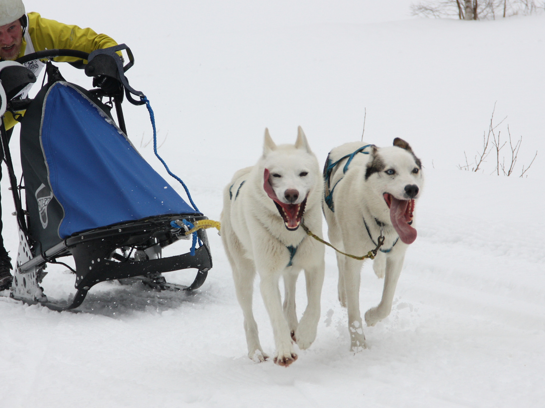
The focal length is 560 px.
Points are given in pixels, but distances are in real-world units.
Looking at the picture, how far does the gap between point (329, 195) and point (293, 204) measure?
842 millimetres

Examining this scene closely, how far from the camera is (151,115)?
3.75 meters

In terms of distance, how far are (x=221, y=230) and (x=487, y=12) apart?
21.1m

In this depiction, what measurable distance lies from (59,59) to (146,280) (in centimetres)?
167

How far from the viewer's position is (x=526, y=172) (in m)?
8.12

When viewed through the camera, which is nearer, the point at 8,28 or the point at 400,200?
the point at 400,200

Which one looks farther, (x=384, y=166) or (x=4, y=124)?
(x=4, y=124)

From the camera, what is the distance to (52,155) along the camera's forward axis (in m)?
3.41

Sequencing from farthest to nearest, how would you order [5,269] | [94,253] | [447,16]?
[447,16], [5,269], [94,253]

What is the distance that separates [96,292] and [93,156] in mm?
1167

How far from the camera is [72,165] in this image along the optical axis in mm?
3417

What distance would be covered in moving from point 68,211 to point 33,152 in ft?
1.74

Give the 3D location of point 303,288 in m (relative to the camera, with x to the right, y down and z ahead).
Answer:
(0.22, 0.60, 4.06)

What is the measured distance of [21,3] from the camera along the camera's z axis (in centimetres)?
351

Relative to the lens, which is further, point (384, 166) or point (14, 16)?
point (14, 16)

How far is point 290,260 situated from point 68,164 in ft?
5.25

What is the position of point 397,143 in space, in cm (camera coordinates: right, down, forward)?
(66, -32, 301)

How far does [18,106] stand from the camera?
348 cm

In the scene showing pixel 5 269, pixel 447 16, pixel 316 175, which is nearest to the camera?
pixel 316 175

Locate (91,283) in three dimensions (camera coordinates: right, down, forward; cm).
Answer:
(-106, 47, 325)

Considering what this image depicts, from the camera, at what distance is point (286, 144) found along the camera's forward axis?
2.81 m

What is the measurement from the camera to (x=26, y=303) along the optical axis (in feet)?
11.8

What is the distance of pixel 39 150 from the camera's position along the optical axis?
137 inches
